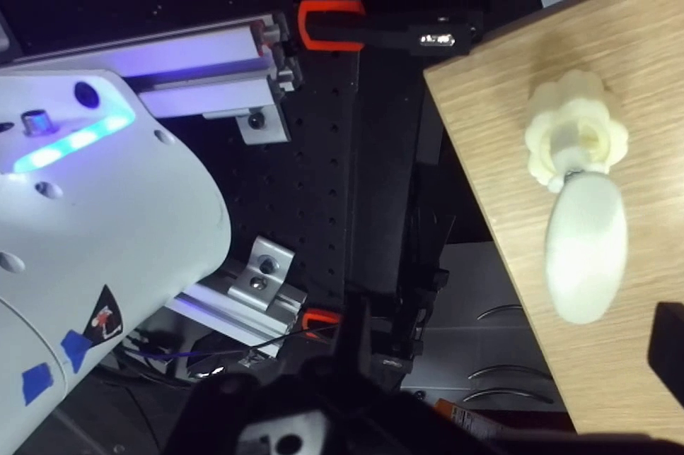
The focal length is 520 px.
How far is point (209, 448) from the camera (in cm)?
8.9
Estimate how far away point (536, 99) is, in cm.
29.2
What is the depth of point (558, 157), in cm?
24.3
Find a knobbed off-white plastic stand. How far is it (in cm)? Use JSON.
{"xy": [576, 135], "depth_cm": 24.8}
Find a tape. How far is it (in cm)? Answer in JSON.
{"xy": [35, 376], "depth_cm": 24.1}
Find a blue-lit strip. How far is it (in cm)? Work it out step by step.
Pixel: (44, 156)
Opposite edges: (13, 171), (133, 114)
Span in the image = sqrt((133 - 13)**2 + (171 - 114)**2) = 133 px
Physical span ~ 7.4 cm
Depth = focal length * physical span / span in the image = 520 * 7.4 / 133 = 28.9 cm
